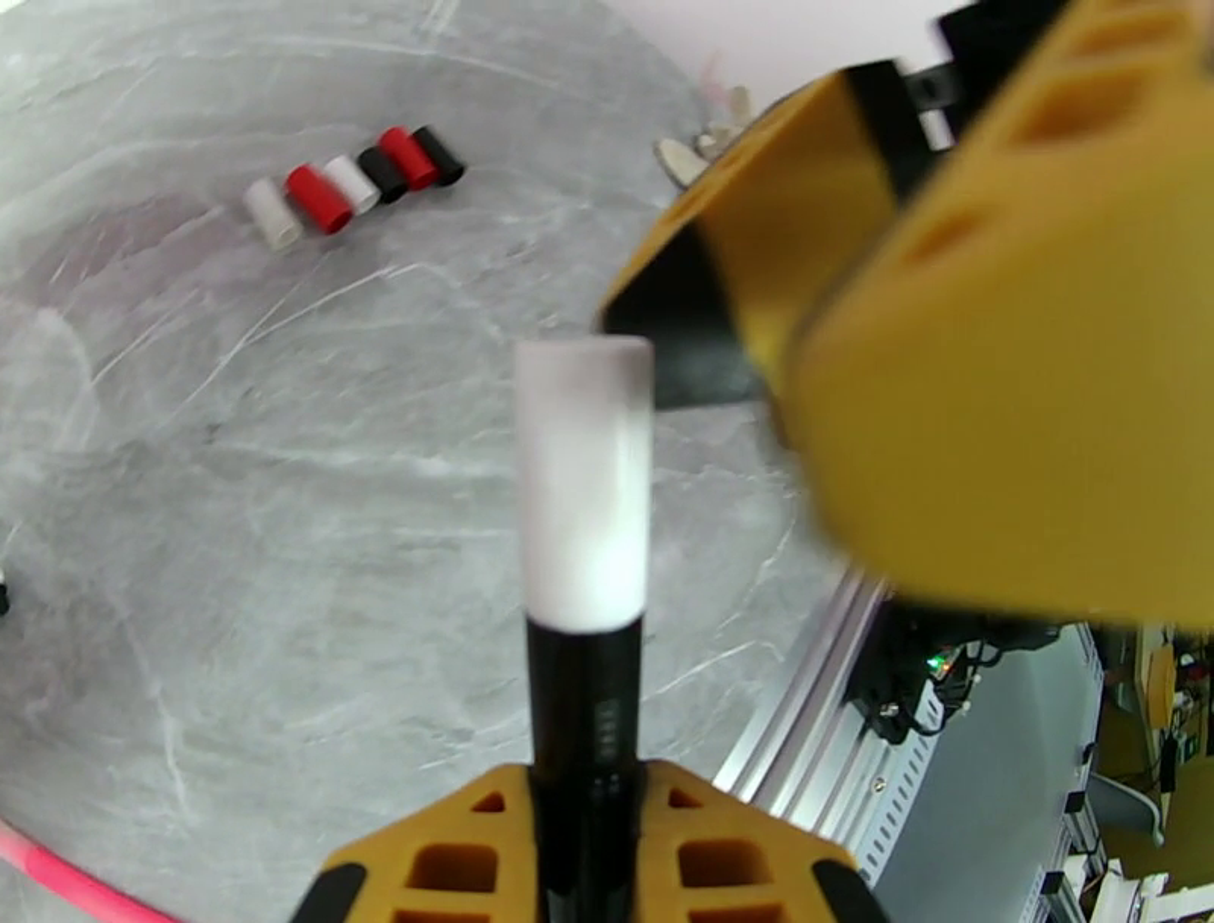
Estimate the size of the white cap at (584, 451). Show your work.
Actual size ≈ 3.1 cm
Endpoints: (584, 340), (584, 633)
Size in the image = 633 - 340 = 293 px
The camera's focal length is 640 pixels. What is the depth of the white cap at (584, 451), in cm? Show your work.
Distance from the camera = focal length · actual size / size in the image = 640 · 3.1 / 293 = 6.8 cm
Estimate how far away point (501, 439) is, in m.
0.29
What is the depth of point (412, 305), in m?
0.28
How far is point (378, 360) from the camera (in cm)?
26.7
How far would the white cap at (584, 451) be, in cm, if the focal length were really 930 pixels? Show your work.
Distance from the camera = focal length · actual size / size in the image = 930 · 3.1 / 293 = 9.8 cm
